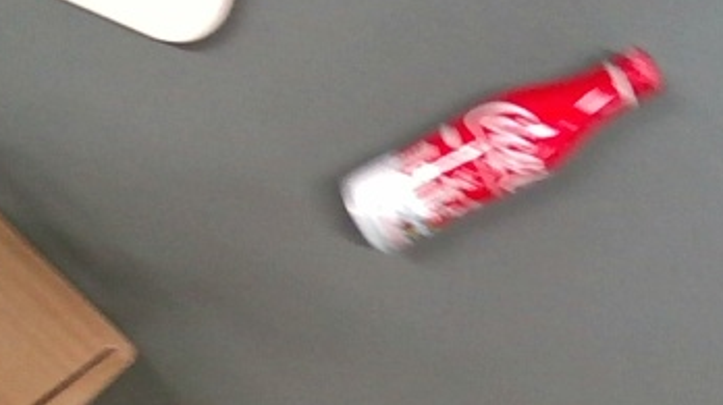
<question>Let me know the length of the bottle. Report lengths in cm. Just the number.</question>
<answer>19.5</answer>
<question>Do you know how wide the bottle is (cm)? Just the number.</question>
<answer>5.5</answer>
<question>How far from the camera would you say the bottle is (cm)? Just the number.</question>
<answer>46.0</answer>
